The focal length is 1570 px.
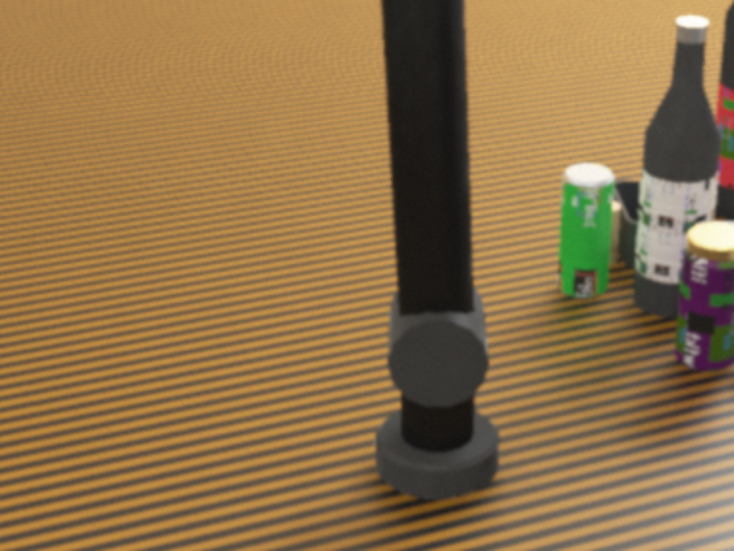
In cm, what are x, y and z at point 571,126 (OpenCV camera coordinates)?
(27.0, -19.8, 207.7)

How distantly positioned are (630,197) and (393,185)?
24.51 inches

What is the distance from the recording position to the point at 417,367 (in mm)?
1264

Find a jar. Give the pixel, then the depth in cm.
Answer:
(711, 297), 145.3 cm

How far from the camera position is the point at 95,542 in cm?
127.5

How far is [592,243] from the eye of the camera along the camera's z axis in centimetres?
160.2

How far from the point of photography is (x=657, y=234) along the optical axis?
5.121 ft

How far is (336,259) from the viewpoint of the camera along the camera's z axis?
1.73 metres

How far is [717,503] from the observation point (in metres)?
1.30

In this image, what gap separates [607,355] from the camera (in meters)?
1.53

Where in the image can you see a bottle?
(677,174)

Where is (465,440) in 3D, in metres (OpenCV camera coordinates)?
(0.083, 0.139, 1.323)

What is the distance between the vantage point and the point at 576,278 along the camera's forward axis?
1.62 m
